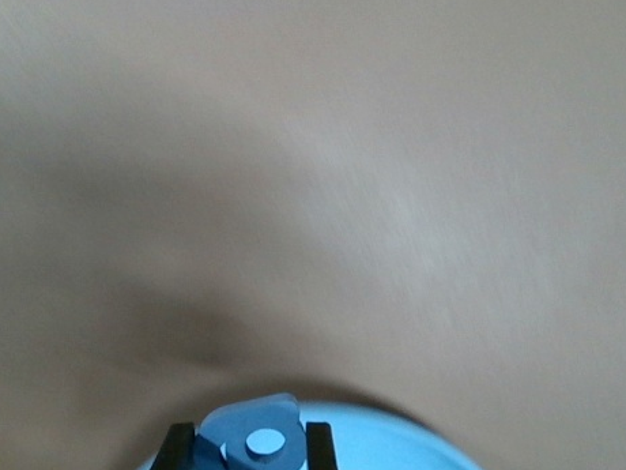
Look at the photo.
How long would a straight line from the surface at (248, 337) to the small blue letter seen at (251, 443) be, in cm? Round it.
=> 8 cm
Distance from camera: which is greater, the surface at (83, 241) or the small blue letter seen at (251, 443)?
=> the surface at (83, 241)
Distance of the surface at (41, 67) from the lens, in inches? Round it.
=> 8 in
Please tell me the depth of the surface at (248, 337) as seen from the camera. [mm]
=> 226 mm
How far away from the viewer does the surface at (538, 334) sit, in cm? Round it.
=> 23 cm
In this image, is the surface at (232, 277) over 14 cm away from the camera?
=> yes
